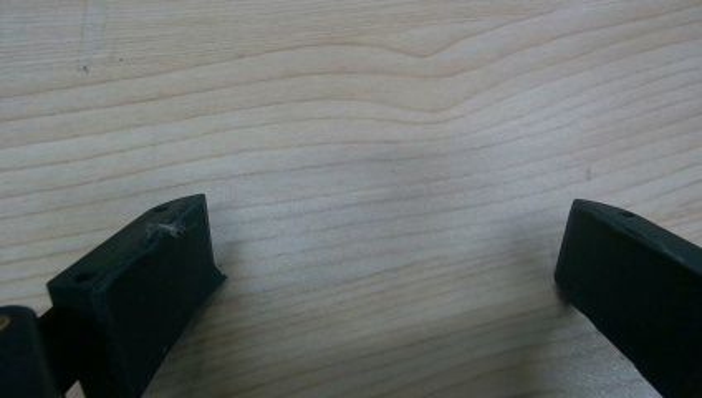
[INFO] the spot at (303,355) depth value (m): 0.087
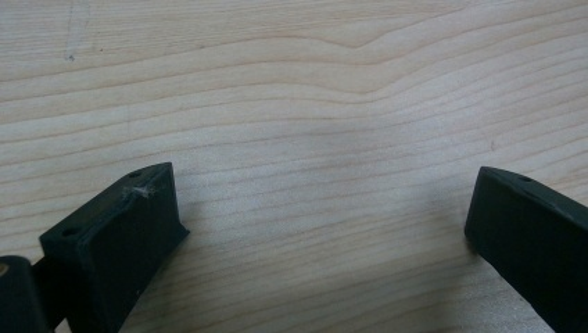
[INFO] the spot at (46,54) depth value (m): 0.125
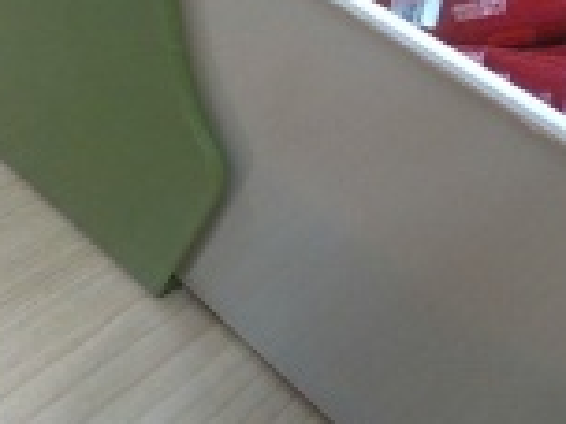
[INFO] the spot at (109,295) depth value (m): 0.208
